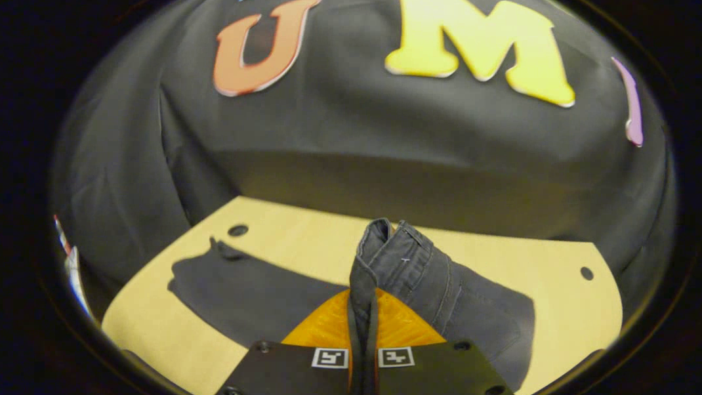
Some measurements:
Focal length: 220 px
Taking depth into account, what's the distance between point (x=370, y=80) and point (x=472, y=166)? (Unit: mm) 234mm
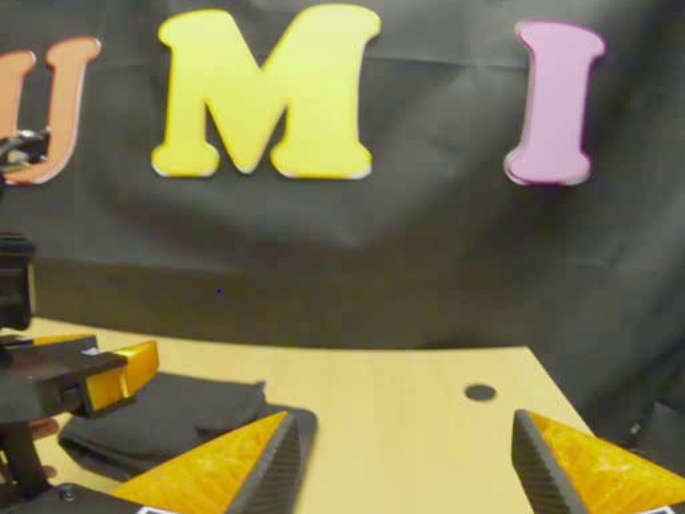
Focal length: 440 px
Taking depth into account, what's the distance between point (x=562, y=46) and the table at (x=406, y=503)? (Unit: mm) 760mm
